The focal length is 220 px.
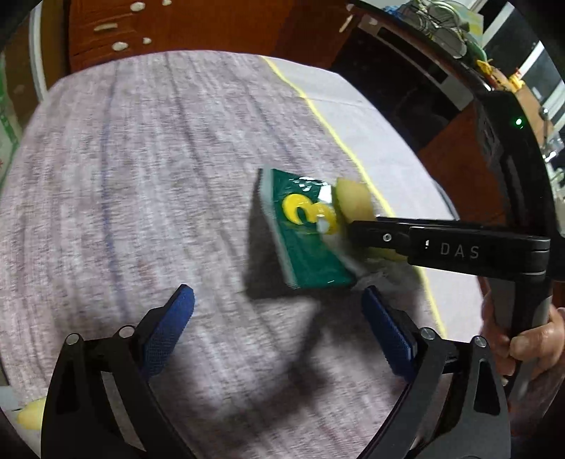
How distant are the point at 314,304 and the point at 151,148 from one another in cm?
17.1

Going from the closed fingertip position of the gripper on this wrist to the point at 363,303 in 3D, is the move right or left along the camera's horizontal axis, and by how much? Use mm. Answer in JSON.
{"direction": "right", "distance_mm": 49}

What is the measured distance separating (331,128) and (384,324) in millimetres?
239

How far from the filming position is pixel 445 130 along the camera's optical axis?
530mm

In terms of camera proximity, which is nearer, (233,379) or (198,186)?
(233,379)

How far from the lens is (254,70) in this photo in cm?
25.9

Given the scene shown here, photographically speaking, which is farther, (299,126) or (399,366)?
(299,126)

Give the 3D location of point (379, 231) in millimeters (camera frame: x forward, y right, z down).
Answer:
(132, 68, 1)

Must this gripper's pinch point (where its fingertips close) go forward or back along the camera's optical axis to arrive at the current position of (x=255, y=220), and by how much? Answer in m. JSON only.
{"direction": "forward", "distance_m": 0.020}

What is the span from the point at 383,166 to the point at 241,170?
0.196m

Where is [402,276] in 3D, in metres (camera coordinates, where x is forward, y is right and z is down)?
(0.179, 0.121, 0.046)

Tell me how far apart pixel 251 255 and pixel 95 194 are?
12.4cm

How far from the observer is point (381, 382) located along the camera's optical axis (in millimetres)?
126

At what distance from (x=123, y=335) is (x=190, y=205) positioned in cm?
9.6

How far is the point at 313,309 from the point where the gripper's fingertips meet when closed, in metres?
0.032

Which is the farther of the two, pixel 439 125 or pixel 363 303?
pixel 439 125

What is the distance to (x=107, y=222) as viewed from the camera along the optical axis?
111mm

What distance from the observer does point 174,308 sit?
0.287ft

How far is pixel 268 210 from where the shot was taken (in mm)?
149

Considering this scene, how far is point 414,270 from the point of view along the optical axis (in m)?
0.190

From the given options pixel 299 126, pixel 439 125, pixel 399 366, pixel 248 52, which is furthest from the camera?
pixel 248 52

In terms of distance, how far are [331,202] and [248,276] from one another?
8.6 cm

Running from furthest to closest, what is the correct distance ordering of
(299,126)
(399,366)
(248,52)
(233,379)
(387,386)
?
1. (248,52)
2. (299,126)
3. (387,386)
4. (233,379)
5. (399,366)

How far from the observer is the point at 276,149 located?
0.628 ft

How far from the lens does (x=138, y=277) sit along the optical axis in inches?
4.20

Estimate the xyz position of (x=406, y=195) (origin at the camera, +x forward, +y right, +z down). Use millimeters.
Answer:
(248, 172, -45)

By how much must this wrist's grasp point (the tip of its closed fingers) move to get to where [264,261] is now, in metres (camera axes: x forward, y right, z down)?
(0.010, -0.007, -0.014)
